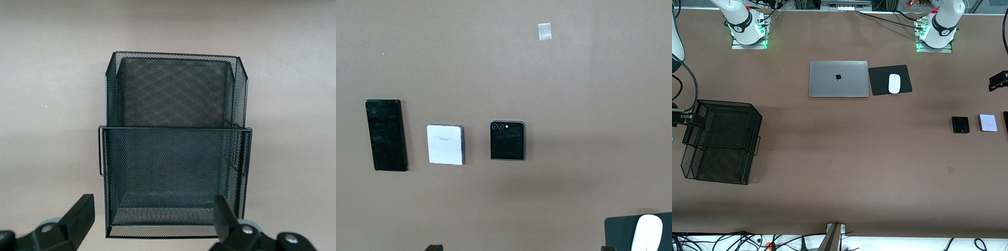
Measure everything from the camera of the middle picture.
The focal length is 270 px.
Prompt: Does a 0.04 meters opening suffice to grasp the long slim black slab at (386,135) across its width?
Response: No.

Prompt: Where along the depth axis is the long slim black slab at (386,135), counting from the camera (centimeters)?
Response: About 57.1 centimeters.

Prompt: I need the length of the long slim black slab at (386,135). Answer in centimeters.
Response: About 15.6 centimeters.

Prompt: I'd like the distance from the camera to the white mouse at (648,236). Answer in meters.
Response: About 0.606 meters.

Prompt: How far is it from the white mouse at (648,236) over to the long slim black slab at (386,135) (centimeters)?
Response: About 62.4 centimeters.

